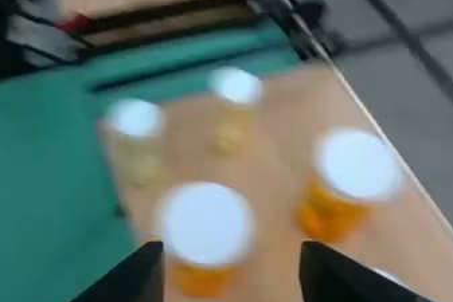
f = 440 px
In OpenGL-style texture coordinates with v = 0 at the bottom of the image, which has the greater v, the small bottle at (238, 87) or the white round cap at (206, 220)? Answer in JSON. Answer: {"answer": "the small bottle"}
If a gradient fades the image to black at its top edge, which of the small bottle at (238, 87) or the white round cap at (206, 220) would be dimmed more? Answer in JSON. Answer: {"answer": "the small bottle"}
